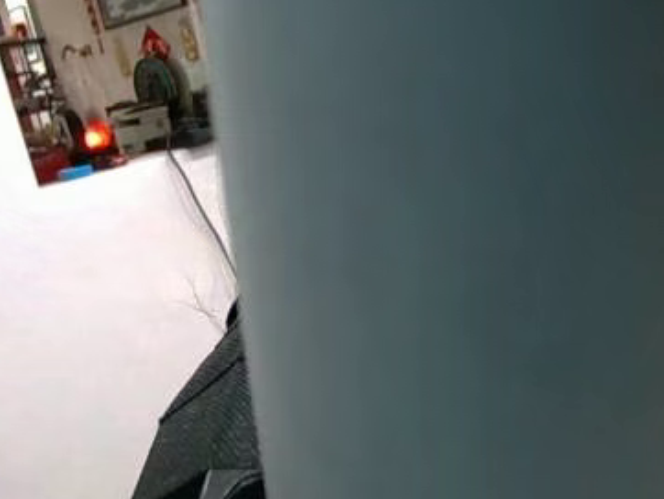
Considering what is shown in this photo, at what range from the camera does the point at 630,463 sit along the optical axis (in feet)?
0.166

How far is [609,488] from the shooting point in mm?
52

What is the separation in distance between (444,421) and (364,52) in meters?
0.025

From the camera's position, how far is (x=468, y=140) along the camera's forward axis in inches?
1.64

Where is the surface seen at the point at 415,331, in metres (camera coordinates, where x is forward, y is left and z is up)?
(0.048, -0.005, -0.005)

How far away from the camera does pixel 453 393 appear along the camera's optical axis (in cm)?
5.0

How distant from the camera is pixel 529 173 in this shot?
0.042 metres

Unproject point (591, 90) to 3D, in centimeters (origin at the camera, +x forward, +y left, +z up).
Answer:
(4.0, -1.4, 0.9)

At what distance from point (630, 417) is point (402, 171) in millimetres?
23

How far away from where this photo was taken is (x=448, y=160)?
42 mm

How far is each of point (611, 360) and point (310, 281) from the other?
20 mm

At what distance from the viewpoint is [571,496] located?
5.2cm

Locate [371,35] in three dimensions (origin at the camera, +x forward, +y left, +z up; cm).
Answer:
(4.0, -0.2, 1.2)

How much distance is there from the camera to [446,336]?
4.8cm

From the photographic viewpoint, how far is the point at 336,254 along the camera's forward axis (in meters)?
0.047

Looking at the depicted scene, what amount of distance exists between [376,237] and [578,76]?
0.015 meters
